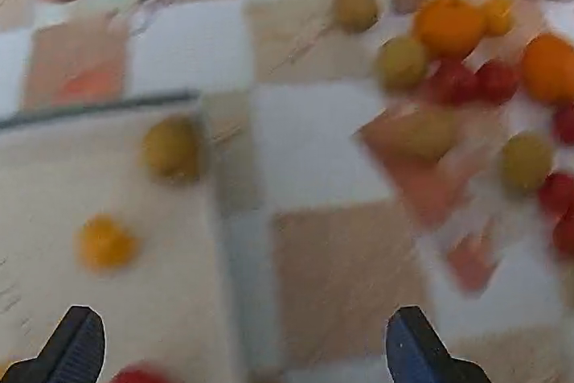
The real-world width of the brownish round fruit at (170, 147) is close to 25 millimetres.
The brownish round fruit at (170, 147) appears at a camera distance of 199 millimetres.
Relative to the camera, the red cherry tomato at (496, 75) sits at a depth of 219 millimetres.
